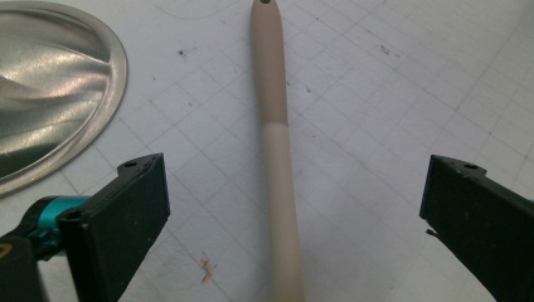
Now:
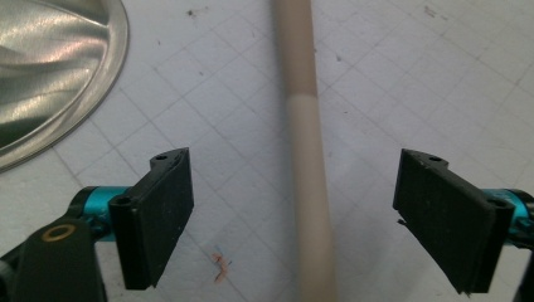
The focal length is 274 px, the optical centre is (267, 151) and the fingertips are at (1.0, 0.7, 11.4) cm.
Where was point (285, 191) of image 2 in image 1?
[262, 204]
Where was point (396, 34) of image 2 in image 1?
[356, 69]
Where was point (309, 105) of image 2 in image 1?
[280, 129]
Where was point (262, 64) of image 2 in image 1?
[243, 96]
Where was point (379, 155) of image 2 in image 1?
[342, 172]
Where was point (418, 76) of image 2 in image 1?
[375, 104]
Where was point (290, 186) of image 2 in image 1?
[266, 200]
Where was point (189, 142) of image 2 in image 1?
[180, 164]
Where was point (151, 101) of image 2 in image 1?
[147, 129]
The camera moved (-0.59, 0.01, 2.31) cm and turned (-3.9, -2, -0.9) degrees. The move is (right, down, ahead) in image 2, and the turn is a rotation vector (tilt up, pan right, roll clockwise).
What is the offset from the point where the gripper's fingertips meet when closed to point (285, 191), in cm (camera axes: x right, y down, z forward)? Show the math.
Match in image 1: (262, 204)
Lens distortion: small
Corrected for the turn = (262, 204) rotated by (3.9, 2, 0.9) degrees = (271, 185)
Disparity in x = 271 − 285 = -14 px
Pixels from centre = 271 − 267 = 4 px
Depth = (focal length × move right − pixels from centre × move ahead) ÷ disparity = (274 × (-0.59) − 4 × 2.31) ÷ (-14) = (-161.66 − 9.24) ÷ (-14) = -170.9 ÷ (-14) = 12.2 cm
Right of the camera = (x − centre x) × depth ÷ focal length = (285 − 267) × 12.2 ÷ 274 = 0.8 cm
Down from the camera = (y − centre y) × depth ÷ focal length = (191 − 151) × 12.2 ÷ 274 = 1.8 cm
From the fingertips = (right, down, depth) − fingertips = (0.8, 1.8, 12.2) − (1.0, 0.7, 11.4) = (-0.2, 1.1, 0.8) cm
Is that point where the fingertips would close? maybe
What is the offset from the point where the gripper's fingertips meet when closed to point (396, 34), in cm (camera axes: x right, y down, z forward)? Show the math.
Match in image 1: (356, 69)
Lens distortion: small
Corrected for the turn = (356, 69) rotated by (3.9, 2, 0.9) degrees = (370, 49)
Disparity in x = 370 − 396 = -26 px
Pixels from centre = 370 − 267 = 103 px
Depth = (focal length × move right − pixels from centre × move ahead) ÷ disparity = (274 × (-0.59) − 103 × 2.31) ÷ (-26) = (-161.66 − 237.93) ÷ (-26) = -399.59 ÷ (-26) = 15.4 cm
Right of the camera = (x − centre x) × depth ÷ focal length = (396 − 267) × 15.4 ÷ 274 = 7.3 cm
Down from the camera = (y − centre y) × depth ÷ focal length = (34 − 151) × 15.4 ÷ 274 = -6.6 cm
From the fingertips = (right, down, depth) − fingertips = (7.3, -6.6, 15.4) − (1.0, 0.7, 11.4) = (6.3, -7.3, 4.0) cm
Is that point where the fingertips would close? no
